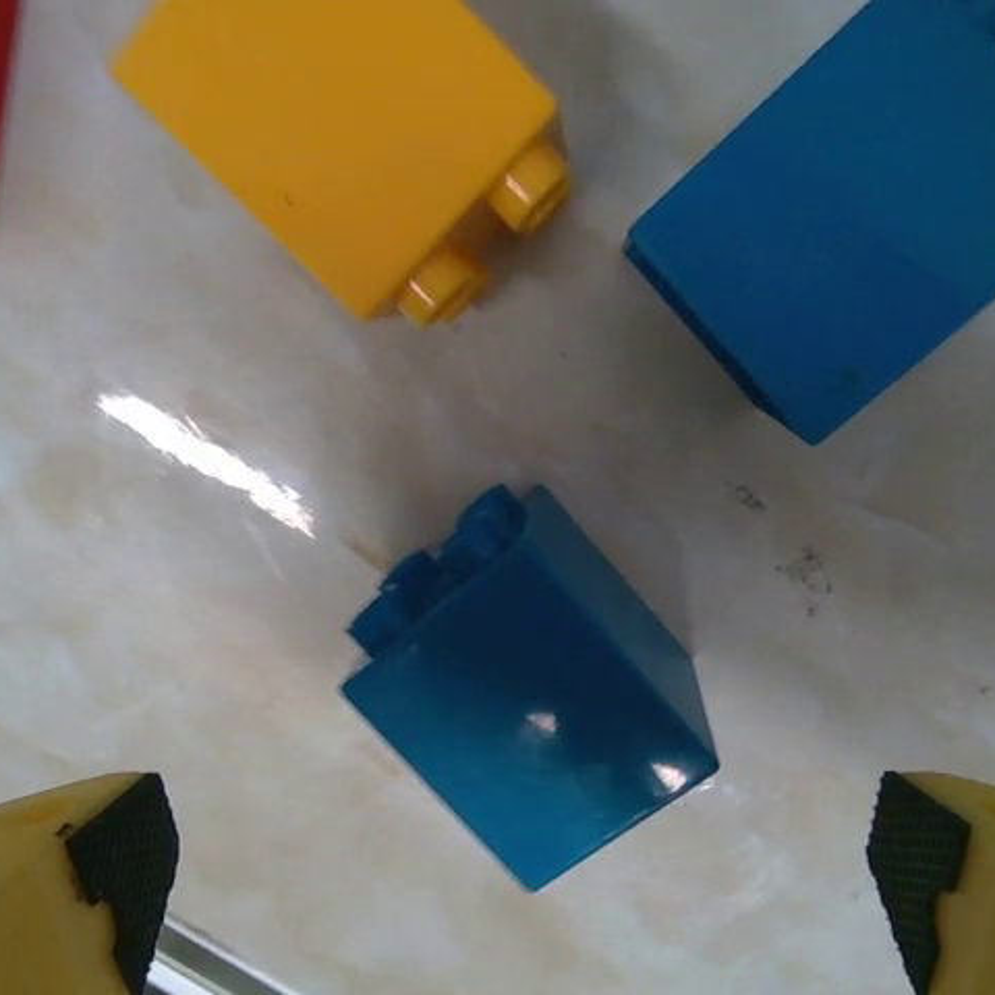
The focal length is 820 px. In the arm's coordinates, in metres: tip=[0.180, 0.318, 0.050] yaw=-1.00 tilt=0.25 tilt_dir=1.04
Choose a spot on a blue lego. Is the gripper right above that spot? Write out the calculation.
Blue lego: at (904, 177)
Spot straight below the gripper: (534, 770)
Offset right in the image ≈ 0.038 m
Offset up in the image ≈ 0.070 m
Image right, in the arm's axes = (cos(yaw), sin(yaw)) = (cos(-1.00), sin(-1.00)) = (0.540, -0.841)
Image up, in the arm's axes = (-sin(yaw), cos(yaw)) = (0.841, 0.540)
Move = offset right × image right + offset up × image up = 0.038 × (0.540, -0.841) + 0.070 × (0.841, 0.540) = (0.079, 0.006) m
Goal = tip + move = (0.180, 0.318) + (0.079, 0.006) = (0.259, 0.324) m
Length of the move = √(0.079² + 0.006²) = 0.079 m
Lined up (within 0.02 m)? 0.079 ≥ 0.02, so no
